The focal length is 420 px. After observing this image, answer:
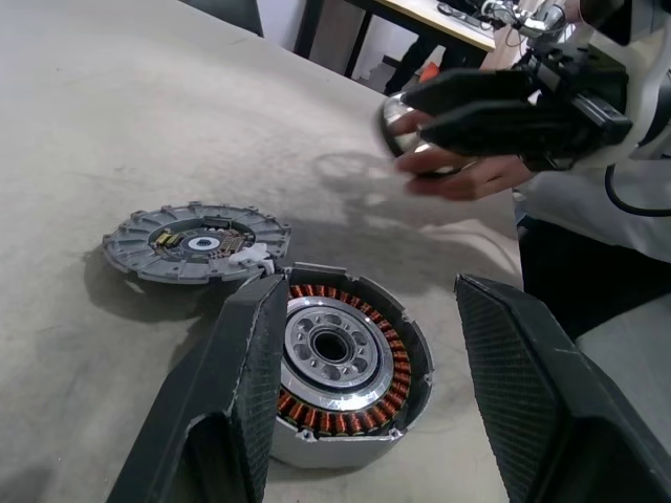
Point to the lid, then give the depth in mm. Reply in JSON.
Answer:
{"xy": [196, 241], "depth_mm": 194}

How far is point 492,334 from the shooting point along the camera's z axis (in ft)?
0.27

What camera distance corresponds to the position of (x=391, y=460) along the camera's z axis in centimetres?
15.7

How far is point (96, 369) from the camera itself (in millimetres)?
147

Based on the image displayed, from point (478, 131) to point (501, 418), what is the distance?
0.509 feet

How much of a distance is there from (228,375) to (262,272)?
11.7 cm

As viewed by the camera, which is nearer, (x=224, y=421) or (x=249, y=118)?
(x=224, y=421)

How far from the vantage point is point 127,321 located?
0.17 m

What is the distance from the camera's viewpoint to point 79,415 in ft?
0.44

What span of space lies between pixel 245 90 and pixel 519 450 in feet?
1.32

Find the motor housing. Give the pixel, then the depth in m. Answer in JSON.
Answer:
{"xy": [341, 371], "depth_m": 0.156}

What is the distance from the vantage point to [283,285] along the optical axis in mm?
108

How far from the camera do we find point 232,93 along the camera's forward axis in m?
0.39

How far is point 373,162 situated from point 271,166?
0.11 metres

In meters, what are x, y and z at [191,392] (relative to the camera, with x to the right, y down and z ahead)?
(-0.022, 0.021, 0.062)

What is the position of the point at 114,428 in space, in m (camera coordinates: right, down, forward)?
(-0.074, 0.058, 0.134)

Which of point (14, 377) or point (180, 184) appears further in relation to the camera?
point (180, 184)

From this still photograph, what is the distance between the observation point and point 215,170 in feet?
0.92

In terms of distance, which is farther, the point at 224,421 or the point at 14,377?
the point at 14,377
